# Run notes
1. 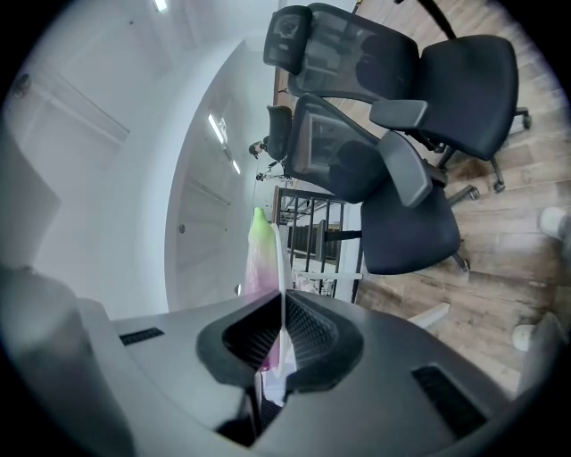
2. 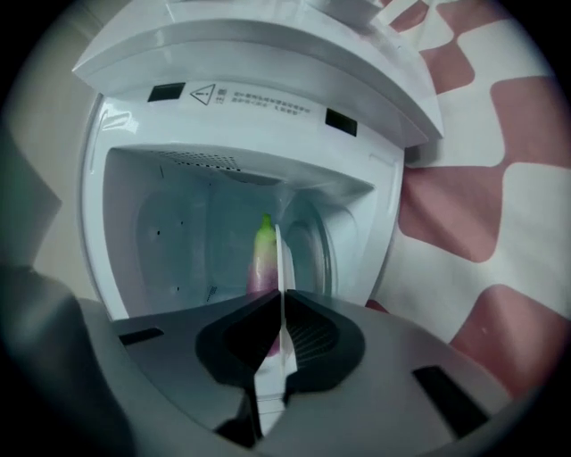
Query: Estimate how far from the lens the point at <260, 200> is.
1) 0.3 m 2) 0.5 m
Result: 1) 0.3 m
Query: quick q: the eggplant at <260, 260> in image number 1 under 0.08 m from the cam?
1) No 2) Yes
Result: 1) No
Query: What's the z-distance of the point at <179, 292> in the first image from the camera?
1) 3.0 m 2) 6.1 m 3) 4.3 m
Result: 1) 3.0 m
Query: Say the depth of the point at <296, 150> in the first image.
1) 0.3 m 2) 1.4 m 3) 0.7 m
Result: 3) 0.7 m
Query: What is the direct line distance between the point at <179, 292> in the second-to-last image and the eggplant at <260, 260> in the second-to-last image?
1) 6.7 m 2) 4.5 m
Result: 2) 4.5 m
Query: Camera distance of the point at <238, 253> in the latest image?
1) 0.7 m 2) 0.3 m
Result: 2) 0.3 m
